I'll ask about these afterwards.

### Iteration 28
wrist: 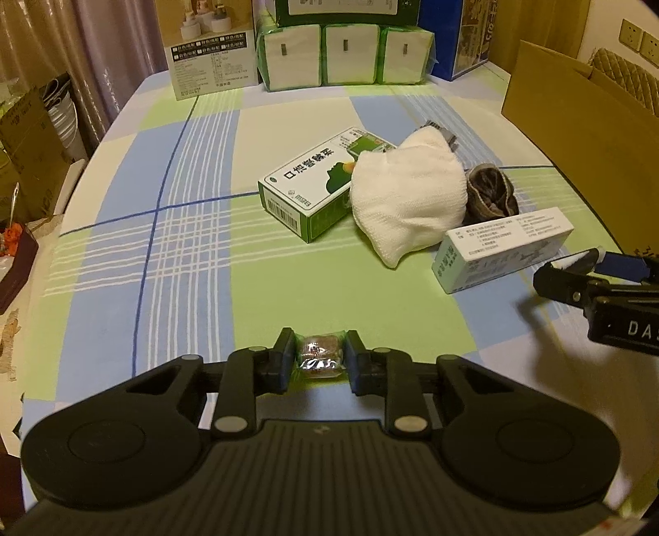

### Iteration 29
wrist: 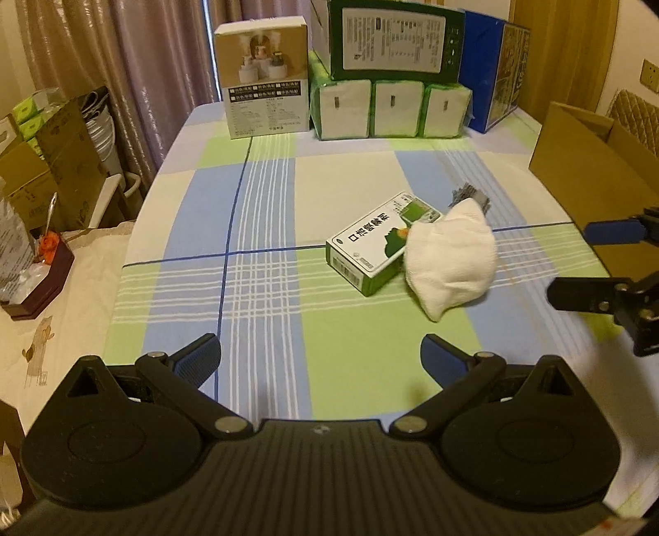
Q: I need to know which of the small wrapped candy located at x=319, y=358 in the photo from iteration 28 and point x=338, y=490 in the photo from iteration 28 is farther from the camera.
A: the small wrapped candy located at x=319, y=358 in the photo from iteration 28
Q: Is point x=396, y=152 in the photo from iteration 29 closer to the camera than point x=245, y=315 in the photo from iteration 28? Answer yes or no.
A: no
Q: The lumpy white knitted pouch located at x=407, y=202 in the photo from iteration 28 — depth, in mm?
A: 198 mm
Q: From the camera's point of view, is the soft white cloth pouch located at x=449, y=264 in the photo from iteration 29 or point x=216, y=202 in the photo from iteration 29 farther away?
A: point x=216, y=202 in the photo from iteration 29
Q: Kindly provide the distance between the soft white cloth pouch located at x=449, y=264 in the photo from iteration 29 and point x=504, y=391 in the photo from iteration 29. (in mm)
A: 173 mm
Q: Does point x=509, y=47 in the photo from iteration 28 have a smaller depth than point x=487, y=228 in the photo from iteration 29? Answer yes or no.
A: no
